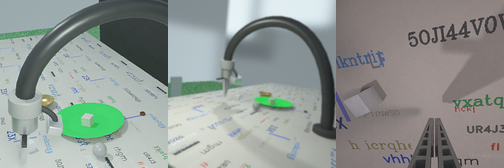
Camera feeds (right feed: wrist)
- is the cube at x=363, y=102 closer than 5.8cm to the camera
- no
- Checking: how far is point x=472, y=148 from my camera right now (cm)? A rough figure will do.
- 15cm
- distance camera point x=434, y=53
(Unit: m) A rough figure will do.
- 0.12m
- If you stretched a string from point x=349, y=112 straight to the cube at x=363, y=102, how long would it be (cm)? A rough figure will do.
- 7cm
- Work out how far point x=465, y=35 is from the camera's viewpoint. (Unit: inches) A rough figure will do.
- 4in
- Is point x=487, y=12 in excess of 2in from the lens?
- yes
